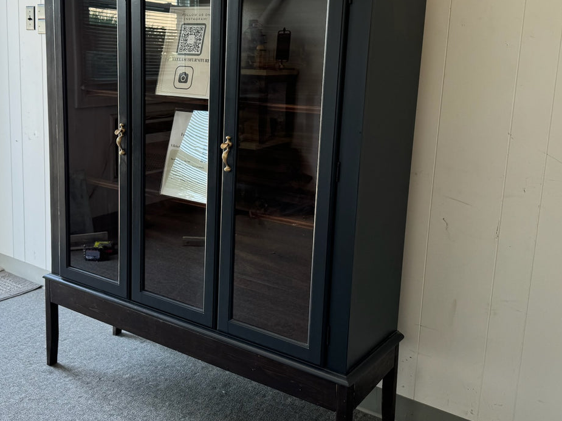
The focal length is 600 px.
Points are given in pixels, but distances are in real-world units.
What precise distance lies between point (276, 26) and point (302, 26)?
0.08 metres

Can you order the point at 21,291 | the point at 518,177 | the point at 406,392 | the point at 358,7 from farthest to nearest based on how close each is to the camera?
the point at 21,291 > the point at 406,392 > the point at 518,177 > the point at 358,7

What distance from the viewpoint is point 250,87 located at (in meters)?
1.67

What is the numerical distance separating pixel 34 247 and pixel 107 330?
811 millimetres

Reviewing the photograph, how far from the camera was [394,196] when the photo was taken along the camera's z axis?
1818mm

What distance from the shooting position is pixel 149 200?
196cm

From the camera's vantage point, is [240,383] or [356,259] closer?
[356,259]

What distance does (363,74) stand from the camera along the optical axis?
149 cm

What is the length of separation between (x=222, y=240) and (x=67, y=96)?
83 centimetres

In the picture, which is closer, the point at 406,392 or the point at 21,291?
the point at 406,392

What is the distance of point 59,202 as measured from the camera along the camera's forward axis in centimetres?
218

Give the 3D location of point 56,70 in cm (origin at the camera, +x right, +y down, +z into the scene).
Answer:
(-82, -51, 209)

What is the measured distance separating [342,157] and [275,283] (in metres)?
0.45

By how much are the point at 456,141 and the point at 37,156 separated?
213 centimetres

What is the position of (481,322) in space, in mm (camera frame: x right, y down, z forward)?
(617, 345, 1932)

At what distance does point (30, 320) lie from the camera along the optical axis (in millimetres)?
2731

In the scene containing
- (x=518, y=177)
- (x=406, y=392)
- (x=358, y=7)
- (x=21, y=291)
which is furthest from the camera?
(x=21, y=291)

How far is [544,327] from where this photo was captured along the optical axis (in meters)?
1.83

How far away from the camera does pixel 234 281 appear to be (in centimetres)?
182

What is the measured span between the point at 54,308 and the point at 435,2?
176 cm

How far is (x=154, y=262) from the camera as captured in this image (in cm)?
200

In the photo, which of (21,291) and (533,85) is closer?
(533,85)

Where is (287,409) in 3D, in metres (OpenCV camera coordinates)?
(0.02, 0.71, 2.18)
